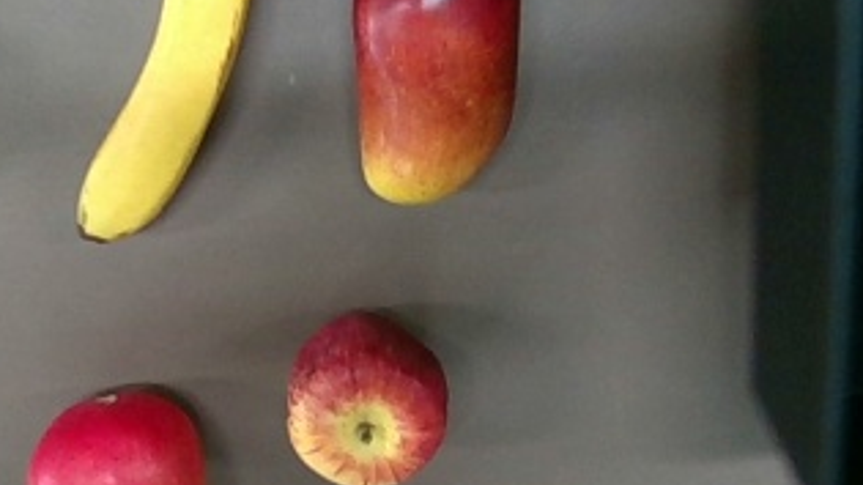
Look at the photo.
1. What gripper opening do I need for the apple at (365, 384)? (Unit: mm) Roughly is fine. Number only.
71
